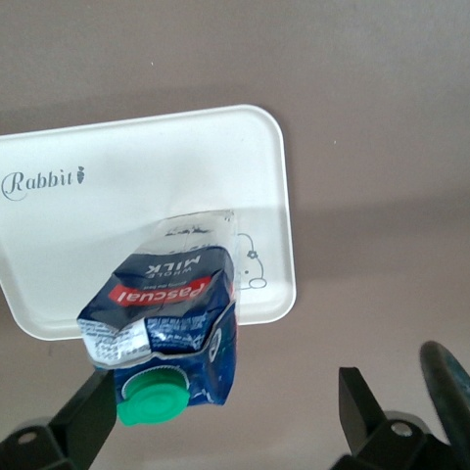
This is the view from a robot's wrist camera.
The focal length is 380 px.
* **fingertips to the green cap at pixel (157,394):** 0.040 meters
